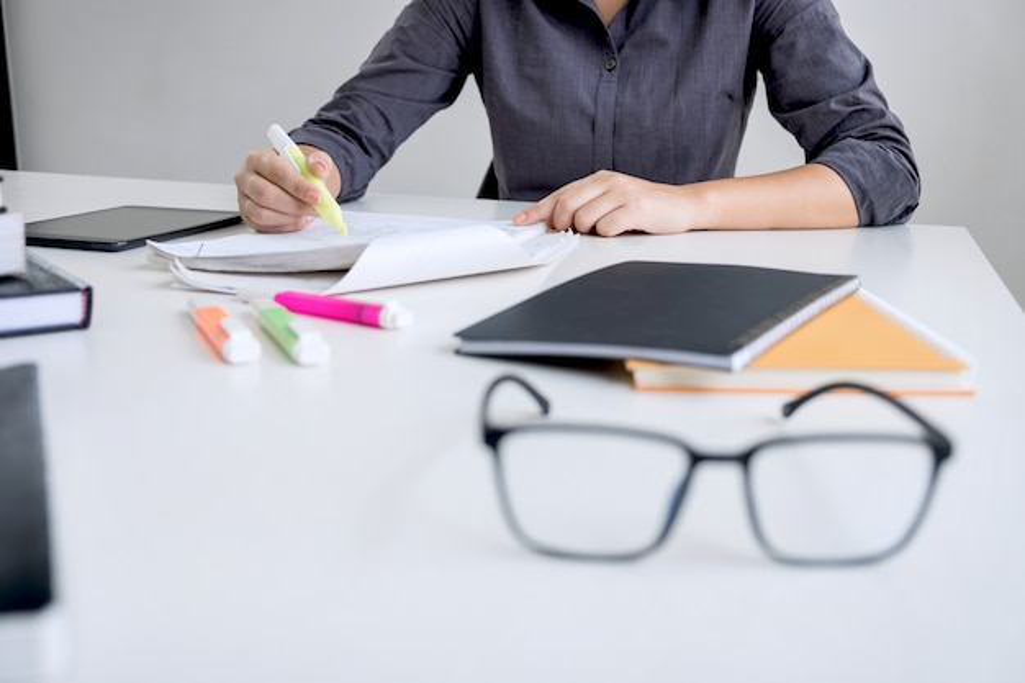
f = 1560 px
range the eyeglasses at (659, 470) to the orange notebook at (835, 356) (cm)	12.6
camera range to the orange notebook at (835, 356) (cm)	66.6
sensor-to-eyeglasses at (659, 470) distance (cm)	58.1
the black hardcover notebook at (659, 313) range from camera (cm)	71.2
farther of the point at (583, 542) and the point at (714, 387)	point at (714, 387)
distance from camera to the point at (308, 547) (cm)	53.2
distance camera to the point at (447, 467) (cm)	58.7
